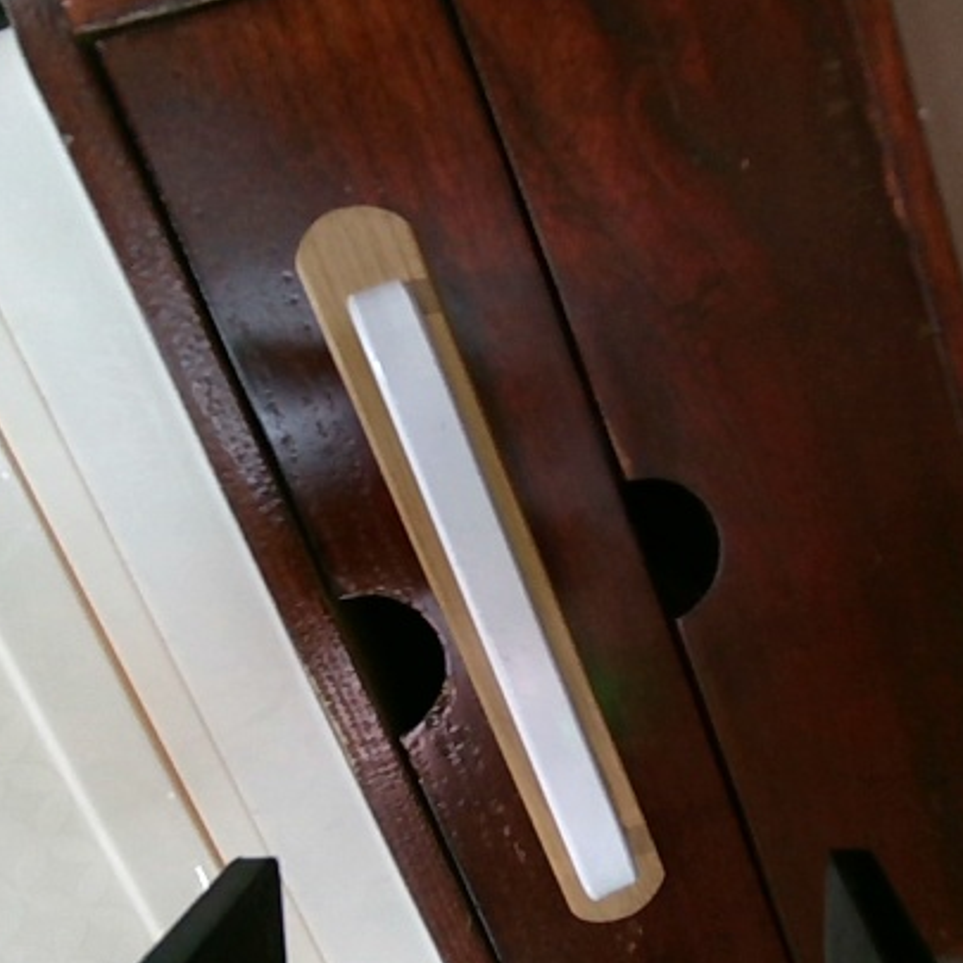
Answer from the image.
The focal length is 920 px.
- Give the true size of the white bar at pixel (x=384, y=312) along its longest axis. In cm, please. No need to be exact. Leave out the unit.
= 16
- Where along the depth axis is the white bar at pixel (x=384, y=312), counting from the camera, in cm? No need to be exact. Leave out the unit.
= 20
